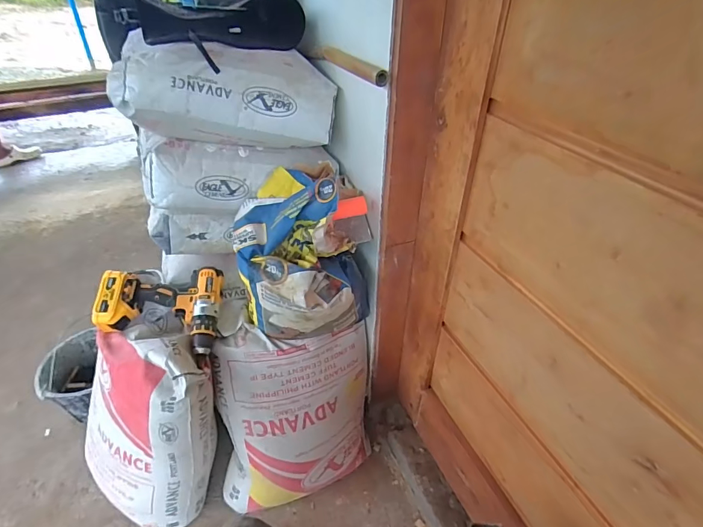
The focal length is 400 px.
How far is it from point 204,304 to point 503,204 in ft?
1.997

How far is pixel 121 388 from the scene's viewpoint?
0.769 metres

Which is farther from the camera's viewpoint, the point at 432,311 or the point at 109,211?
the point at 109,211

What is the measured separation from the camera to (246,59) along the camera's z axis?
0.708 meters

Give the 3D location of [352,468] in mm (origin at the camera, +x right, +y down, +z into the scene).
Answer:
(2, 526, 1023)

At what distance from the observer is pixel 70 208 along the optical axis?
2.130 metres

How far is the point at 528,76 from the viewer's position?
466 mm

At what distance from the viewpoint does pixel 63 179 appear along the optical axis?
7.851 feet

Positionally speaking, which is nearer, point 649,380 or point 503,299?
point 649,380

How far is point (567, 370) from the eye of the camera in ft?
1.747

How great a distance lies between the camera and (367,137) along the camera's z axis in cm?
69.5

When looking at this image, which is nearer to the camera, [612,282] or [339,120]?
[612,282]

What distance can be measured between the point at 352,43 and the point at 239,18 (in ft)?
0.835

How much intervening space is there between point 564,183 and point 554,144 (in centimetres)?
4.7

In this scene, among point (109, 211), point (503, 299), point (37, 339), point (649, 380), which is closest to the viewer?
point (649, 380)

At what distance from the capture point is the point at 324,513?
986 mm

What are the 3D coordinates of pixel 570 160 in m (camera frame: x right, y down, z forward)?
(0.245, -0.115, 0.447)

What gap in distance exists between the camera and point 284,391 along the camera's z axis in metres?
0.853

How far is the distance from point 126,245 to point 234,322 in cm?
127.9

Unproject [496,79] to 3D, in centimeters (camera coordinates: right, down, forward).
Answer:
(18.6, -23.7, 51.5)

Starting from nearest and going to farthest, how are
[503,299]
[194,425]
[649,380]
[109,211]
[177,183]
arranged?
[649,380] < [503,299] < [177,183] < [194,425] < [109,211]

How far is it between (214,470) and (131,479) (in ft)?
0.633

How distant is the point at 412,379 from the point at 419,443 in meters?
0.190
